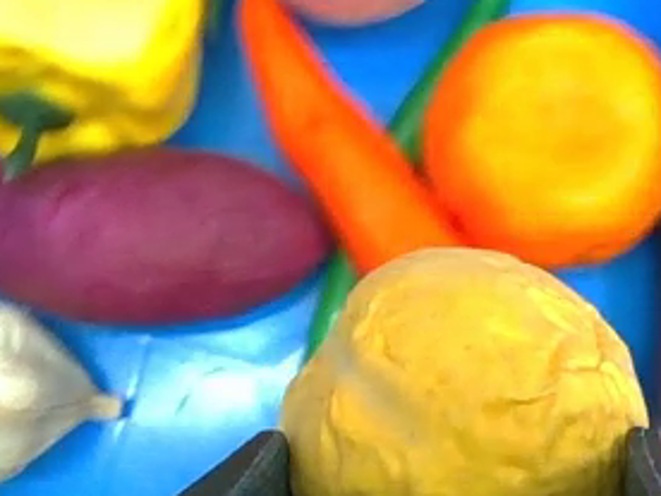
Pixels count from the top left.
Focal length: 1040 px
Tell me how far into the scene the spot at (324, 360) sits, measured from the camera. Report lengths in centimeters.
Its depth is about 14.5 centimeters.
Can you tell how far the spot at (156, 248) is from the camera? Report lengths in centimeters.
Around 27.9 centimeters.
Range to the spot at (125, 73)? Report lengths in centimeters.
27.4 centimeters or so.
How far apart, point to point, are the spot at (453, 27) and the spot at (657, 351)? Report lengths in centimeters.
Approximately 12.0 centimeters.
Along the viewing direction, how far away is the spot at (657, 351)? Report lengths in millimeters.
Estimated at 289 millimeters.
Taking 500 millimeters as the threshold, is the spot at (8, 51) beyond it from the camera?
No
